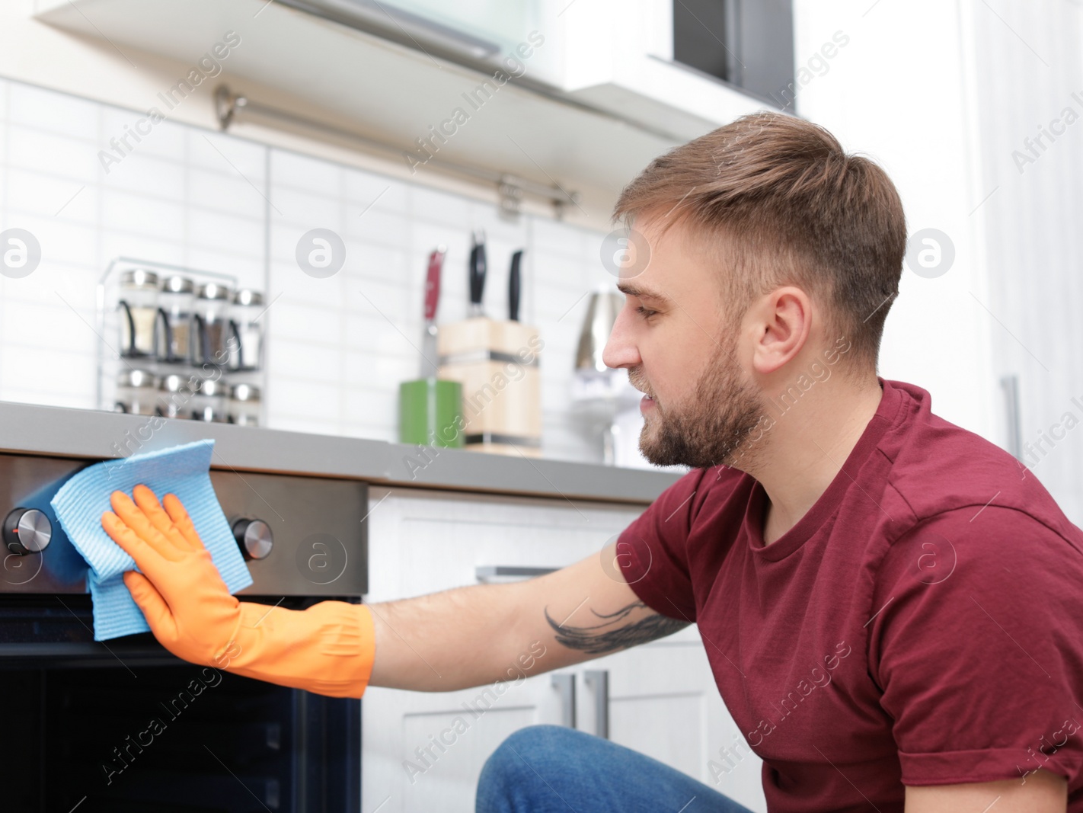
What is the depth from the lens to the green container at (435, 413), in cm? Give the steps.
Edge pixels: (433, 378), (433, 445)
Actual size parallel to the image plane ≈ 11.0 cm
Apparent size = 445 - 378 = 67 px
Focal length ≈ 1100 px
Distance = focal length × actual size / apparent size = 1100 × 11.0 / 67 = 180.6 cm
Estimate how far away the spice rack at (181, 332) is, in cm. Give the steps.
Edge pixels: (98, 341), (264, 342)
Actual size parallel to the image plane ≈ 23.2 cm
Apparent size = √((264 - 98)² + (342 - 341)²) = 166 px
Distance = focal length × actual size / apparent size = 1100 × 23.2 / 166 = 153.7 cm
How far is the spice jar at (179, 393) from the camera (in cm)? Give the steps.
Edge pixels: (180, 374), (173, 418)
Actual size parallel to the image plane ≈ 6.1 cm
Apparent size = √((180 - 173)² + (418 - 374)²) = 45 px
Distance = focal length × actual size / apparent size = 1100 × 6.1 / 45 = 149.1 cm
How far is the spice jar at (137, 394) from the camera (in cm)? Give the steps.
Edge pixels: (137, 368), (137, 414)
Actual size parallel to the image plane ≈ 6.2 cm
Apparent size = 414 - 368 = 46 px
Distance = focal length × actual size / apparent size = 1100 × 6.2 / 46 = 148.3 cm
